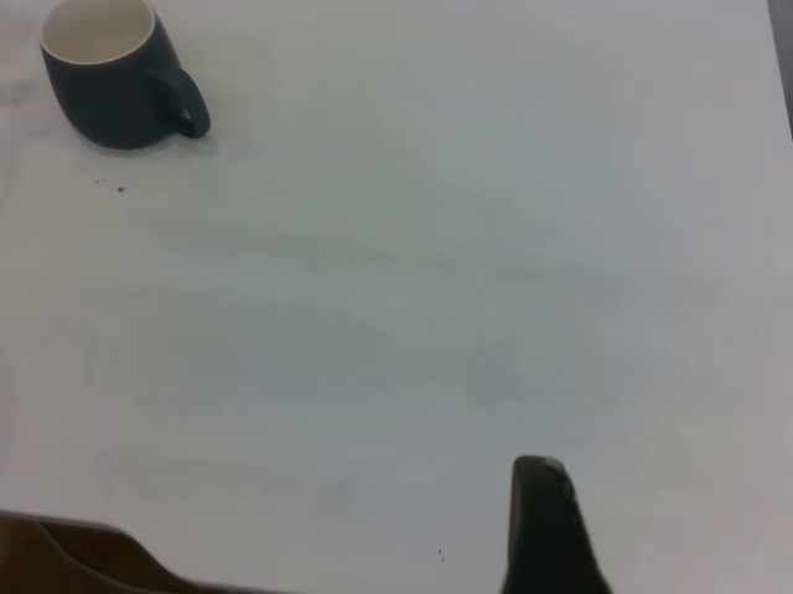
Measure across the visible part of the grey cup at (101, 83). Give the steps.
Physical size: about 9.9 cm
Edges: (59, 105), (174, 48)
Size in the image = sqrt((174 - 59)^2 + (105 - 48)^2) = 128 px
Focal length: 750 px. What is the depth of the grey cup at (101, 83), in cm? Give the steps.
Distance = focal length * physical size / size in the image = 750 * 9.9 / 128 = 58.0 cm
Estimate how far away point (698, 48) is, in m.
0.648
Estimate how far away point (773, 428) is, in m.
0.482
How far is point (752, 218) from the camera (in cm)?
56.2
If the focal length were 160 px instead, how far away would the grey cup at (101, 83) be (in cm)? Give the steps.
Distance = focal length * physical size / size in the image = 160 * 9.9 / 128 = 12.4 cm
